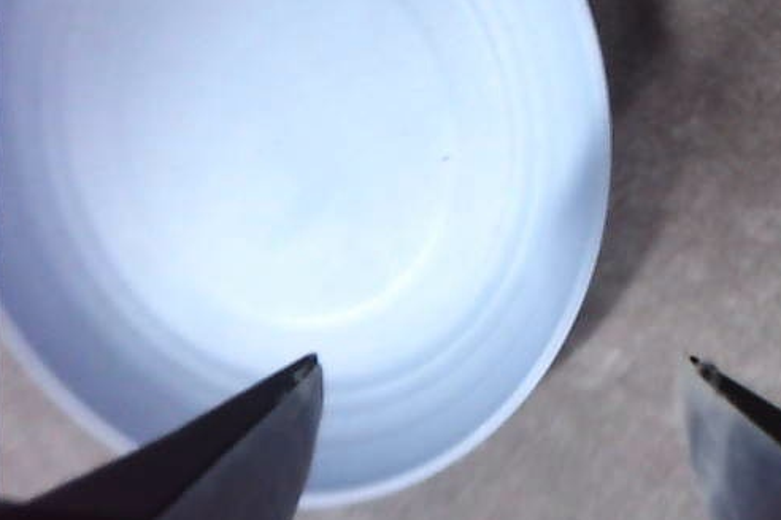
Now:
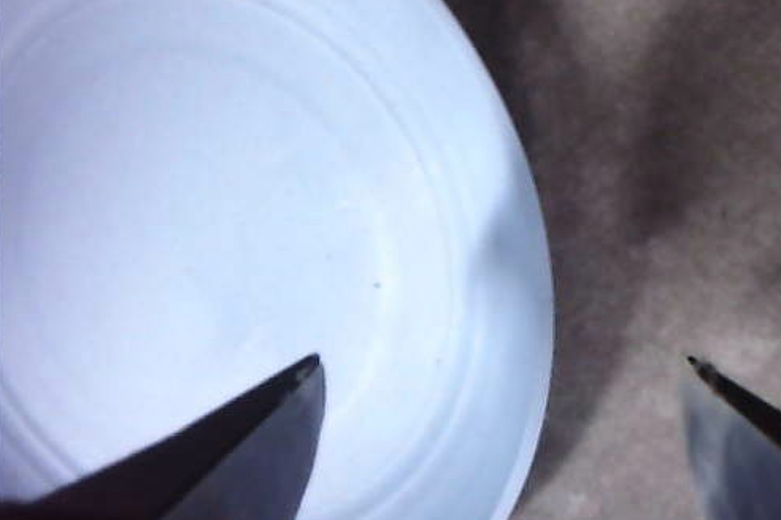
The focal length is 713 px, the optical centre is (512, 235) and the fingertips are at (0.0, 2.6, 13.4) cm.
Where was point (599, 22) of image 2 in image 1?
out of view
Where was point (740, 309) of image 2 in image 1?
[767, 183]
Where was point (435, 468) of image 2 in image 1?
[486, 326]
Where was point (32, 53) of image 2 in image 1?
out of view
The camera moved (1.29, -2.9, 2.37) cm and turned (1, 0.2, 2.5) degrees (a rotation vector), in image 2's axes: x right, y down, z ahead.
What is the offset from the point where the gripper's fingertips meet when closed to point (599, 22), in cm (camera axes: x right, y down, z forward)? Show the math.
Same point in image 1: out of view, so can't triangulate
Depth ≈ 15.0 cm
Right of the camera = (x - centre x) * depth / focal length = (599 - 512) * 15.0 / 713 = 1.8 cm
Down from the camera = (y - centre y) * depth / focal length = (22 - 235) * 15.0 / 713 = -4.5 cm
From the fingertips = (right, down, depth) - fingertips = (1.8, -4.5, 15.0) - (0.0, 2.6, 13.4) = (1.8, -7.1, 1.6) cm
If I closed now, would that point be between the fingertips? no
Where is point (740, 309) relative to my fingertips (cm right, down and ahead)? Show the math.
Same point in image 1: (767, 183)
Lens distortion: small
With the camera's turn undone = (767, 183) rotated by (-1, -0.2, -2.5) degrees = (762, 185)
Disparity in y = 185 - 309 = -124 px
Pixels from centre = 185 - 235 = -50 px
Depth = (focal length * move down - pixels from centre * move ahead) / disparity = (713 * (-2.9) - (-50) * 2.37) / (-124) = (-2067.7 - (-118.5)) / (-124) = -1949.2 / (-124) = 15.7 cm
Right of the camera = (x - centre x) * depth / focal length = (740 - 512) * 15.7 / 713 = 5.0 cm
Down from the camera = (y - centre y) * depth / focal length = (309 - 235) * 15.7 / 713 = 1.6 cm
From the fingertips = (right, down, depth) - fingertips = (5.0, 1.6, 15.7) - (0.0, 2.6, 13.4) = (5.0, -1.0, 2.3) cm
If I closed now, would that point be between the fingertips? no
